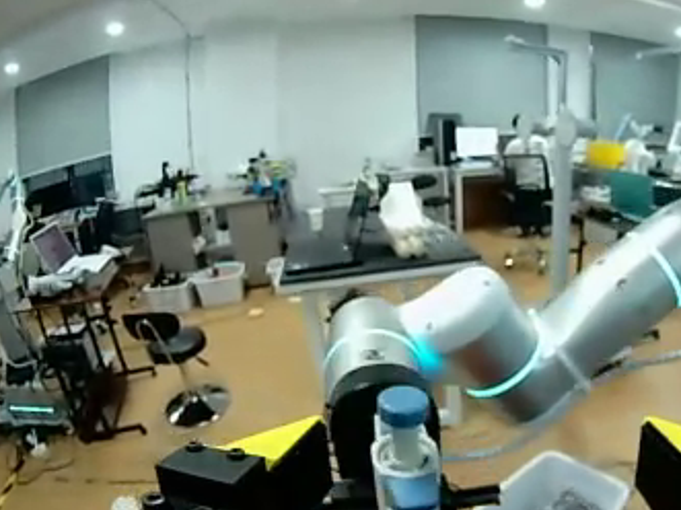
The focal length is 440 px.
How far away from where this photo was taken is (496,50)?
4.66 metres

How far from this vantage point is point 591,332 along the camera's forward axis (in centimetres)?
37.8

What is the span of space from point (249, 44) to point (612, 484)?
4823 millimetres

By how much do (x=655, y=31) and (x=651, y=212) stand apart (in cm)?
409.6

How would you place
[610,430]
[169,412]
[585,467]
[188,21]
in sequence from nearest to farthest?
[585,467]
[610,430]
[169,412]
[188,21]

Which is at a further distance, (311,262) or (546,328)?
(311,262)

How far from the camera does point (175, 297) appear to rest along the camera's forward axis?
317.3cm

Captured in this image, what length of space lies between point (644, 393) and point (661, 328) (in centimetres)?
77.7

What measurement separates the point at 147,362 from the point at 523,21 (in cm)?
529.8

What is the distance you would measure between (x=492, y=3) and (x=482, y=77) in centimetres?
104.3

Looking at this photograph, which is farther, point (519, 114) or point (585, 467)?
point (519, 114)

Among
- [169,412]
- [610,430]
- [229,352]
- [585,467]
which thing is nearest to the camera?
[585,467]

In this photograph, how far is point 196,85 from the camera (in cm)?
458.2

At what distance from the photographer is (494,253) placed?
382.7cm

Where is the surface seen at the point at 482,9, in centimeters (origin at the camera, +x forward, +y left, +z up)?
(408.5, -136.8, 273.3)

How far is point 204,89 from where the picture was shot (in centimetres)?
452.5

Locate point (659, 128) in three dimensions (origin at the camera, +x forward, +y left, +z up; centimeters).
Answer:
(436.0, -397.9, 172.5)

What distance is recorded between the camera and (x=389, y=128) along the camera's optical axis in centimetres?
483.2

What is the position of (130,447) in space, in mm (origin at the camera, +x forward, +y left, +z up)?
(1803, 1087, -875)

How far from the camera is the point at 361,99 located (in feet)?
15.44

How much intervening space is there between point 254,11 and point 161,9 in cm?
101.5

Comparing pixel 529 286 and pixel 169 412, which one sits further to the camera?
pixel 529 286

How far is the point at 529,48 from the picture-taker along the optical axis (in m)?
1.75
